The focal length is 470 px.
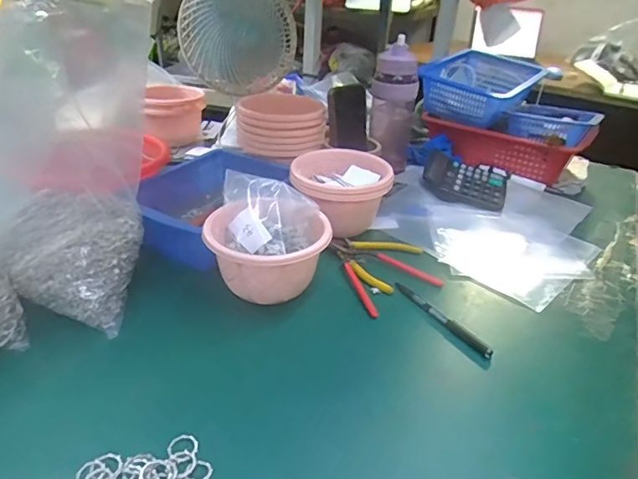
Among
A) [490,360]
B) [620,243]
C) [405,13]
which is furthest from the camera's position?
[405,13]

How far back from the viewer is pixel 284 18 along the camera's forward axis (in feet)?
2.903

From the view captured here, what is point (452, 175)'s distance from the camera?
855 mm

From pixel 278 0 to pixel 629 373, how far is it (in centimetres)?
80.1

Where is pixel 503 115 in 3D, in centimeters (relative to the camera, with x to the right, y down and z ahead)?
(35.1, -23.5, 89.5)

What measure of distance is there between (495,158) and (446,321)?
0.534 meters

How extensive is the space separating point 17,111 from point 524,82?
0.973m

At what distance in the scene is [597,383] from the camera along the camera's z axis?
1.654ft

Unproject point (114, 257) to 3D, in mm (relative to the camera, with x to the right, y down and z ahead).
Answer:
(-236, 21, 543)

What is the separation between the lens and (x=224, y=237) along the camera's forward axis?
58.5cm

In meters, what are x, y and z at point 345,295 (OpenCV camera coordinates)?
(0.033, 0.070, 0.588)

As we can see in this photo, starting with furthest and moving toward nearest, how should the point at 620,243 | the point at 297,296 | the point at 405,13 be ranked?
the point at 405,13 > the point at 620,243 > the point at 297,296

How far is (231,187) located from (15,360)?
0.302 meters

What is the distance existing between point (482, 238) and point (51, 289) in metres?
0.593

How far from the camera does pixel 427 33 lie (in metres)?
2.581

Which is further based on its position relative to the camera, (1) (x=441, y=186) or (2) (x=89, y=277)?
(1) (x=441, y=186)

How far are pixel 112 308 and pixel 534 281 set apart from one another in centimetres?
54.1

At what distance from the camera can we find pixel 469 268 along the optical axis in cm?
66.2

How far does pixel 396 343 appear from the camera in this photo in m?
0.546

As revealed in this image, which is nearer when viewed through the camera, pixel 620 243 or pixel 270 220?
pixel 270 220

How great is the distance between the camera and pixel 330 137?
0.836 meters

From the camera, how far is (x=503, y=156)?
3.115 feet

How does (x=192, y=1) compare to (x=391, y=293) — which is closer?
(x=391, y=293)
